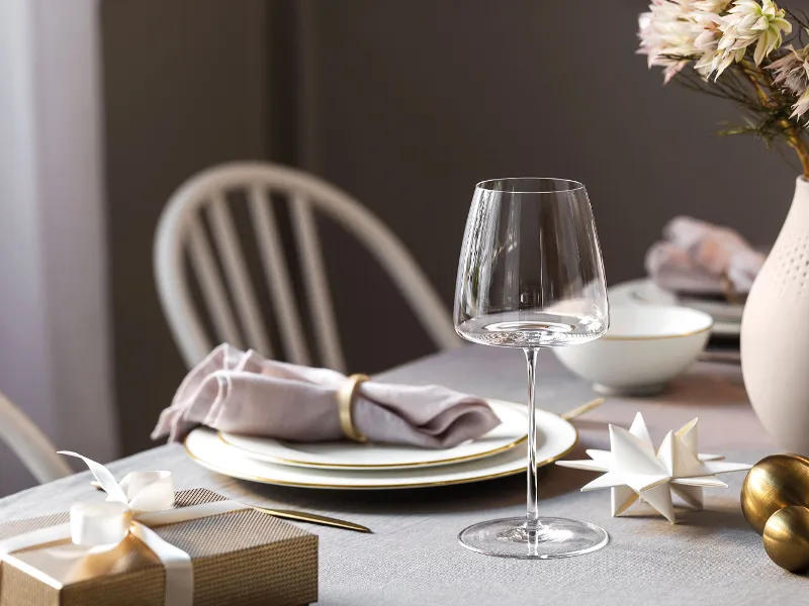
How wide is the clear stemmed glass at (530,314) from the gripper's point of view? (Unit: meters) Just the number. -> 0.088
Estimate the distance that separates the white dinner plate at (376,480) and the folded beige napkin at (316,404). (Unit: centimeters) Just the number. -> 11.0
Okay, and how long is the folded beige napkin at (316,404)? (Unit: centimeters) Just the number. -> 22.4
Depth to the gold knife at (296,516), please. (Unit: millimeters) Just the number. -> 1154
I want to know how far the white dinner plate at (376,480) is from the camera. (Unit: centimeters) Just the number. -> 119.7
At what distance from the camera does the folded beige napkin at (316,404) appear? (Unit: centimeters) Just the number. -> 128.8
